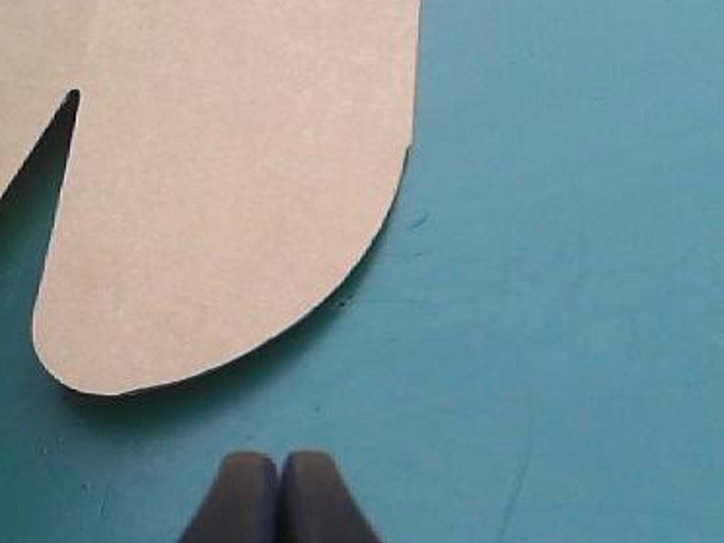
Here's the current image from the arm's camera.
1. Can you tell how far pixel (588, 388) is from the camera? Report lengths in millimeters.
Around 250 mm.
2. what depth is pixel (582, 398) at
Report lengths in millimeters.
It's roughly 248 mm from the lens.
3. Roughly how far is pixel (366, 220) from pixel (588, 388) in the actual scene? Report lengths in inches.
approx 2.8 in
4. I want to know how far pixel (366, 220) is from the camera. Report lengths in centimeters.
It's about 26.3 cm away.
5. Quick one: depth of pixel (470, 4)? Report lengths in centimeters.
30.5 cm.
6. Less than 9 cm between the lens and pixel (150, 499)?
Nope
